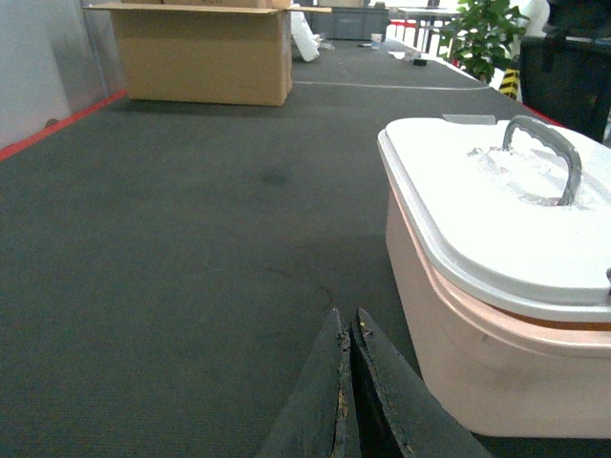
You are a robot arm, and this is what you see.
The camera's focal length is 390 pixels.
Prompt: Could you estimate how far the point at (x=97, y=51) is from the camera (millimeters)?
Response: ~1099 millimeters

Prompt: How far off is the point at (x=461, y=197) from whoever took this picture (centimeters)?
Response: ~29 centimeters

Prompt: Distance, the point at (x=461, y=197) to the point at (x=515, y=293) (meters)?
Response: ~0.10 meters

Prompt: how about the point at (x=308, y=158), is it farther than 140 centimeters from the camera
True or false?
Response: false

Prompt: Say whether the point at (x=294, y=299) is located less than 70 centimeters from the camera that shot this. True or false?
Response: true

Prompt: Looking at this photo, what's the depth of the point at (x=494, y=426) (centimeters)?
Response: ~28 centimeters

